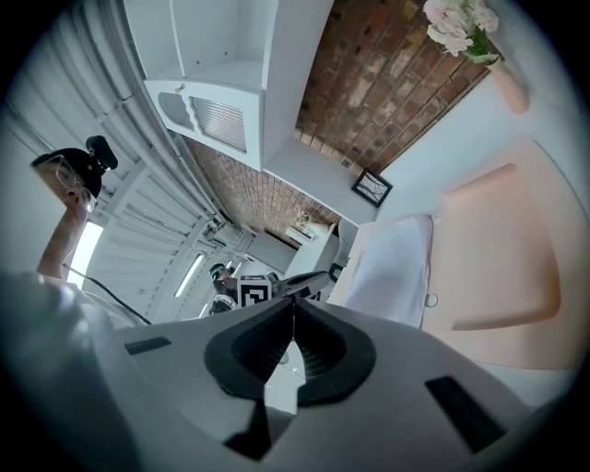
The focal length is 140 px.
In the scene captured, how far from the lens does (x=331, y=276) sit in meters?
1.012

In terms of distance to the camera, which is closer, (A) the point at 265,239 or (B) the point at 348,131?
(B) the point at 348,131

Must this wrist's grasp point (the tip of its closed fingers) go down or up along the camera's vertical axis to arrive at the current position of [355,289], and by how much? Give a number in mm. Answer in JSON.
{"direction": "down", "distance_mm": 103}

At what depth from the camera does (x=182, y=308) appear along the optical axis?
329.6 cm

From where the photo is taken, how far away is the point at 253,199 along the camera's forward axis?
1.709 metres

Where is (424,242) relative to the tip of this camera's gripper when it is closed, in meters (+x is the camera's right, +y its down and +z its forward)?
(0.310, -0.026, 0.151)

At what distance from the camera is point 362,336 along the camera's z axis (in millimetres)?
56

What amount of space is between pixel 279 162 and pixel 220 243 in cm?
409.9

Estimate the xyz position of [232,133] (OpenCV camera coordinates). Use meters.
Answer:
(-0.214, -0.340, 0.400)

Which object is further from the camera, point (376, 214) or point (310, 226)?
point (310, 226)

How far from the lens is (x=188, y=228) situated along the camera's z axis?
2.677m

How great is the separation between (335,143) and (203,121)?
57.4cm

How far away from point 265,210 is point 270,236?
946 millimetres

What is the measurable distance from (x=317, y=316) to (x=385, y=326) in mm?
40

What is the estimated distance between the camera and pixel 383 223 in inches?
15.82

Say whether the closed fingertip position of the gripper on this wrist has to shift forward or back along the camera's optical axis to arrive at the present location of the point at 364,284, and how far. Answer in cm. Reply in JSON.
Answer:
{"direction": "forward", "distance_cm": 22.6}

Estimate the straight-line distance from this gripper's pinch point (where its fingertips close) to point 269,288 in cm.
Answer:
14.6

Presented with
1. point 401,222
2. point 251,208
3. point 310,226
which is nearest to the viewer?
point 401,222

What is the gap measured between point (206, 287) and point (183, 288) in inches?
30.92

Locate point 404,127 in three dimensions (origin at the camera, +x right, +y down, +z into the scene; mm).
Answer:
(404, -385, 365)

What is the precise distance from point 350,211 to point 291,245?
2202 mm

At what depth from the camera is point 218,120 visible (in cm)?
36.6

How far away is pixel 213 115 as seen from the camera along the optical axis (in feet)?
1.160

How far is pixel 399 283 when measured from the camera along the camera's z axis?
256 mm

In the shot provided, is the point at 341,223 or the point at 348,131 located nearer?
the point at 348,131

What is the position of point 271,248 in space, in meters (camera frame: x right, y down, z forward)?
(-0.443, 0.319, 2.605)

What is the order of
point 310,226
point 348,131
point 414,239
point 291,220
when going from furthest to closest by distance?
point 291,220
point 310,226
point 348,131
point 414,239
